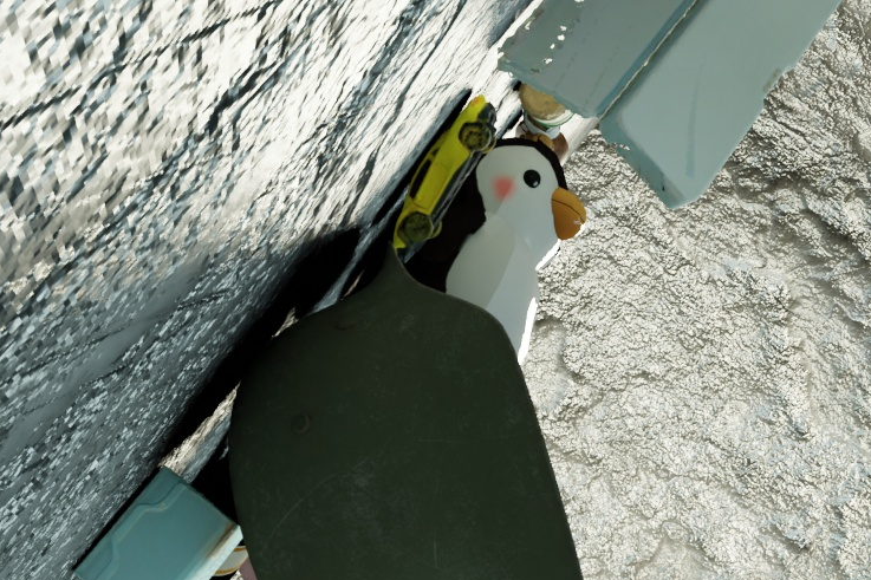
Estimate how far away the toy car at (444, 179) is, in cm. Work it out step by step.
Opposite edges: (490, 102), (397, 252)
Real size: about 10.3 cm
Size in the image = sqrt((490 - 397)^2 + (252 - 102)^2) = 176 px
Focal length: about 1080 px
Distance from the camera = focal length * real size / size in the image = 1080 * 10.3 / 176 = 63.2 cm
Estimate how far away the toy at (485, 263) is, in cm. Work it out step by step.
Opposite edges: (545, 144), (440, 292)
Real size: about 12.8 cm
Size in the image = sqrt((545 - 440)^2 + (292 - 144)^2) = 181 px
Distance from the camera = focal length * real size / size in the image = 1080 * 12.8 / 181 = 76.4 cm
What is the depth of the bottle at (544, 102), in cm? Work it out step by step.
Opposite edges: (517, 91), (571, 118)
Real size: about 4.6 cm
Size in the image = sqrt((571 - 517)^2 + (118 - 91)^2) = 60 px
Distance from the camera = focal length * real size / size in the image = 1080 * 4.6 / 60 = 82.8 cm
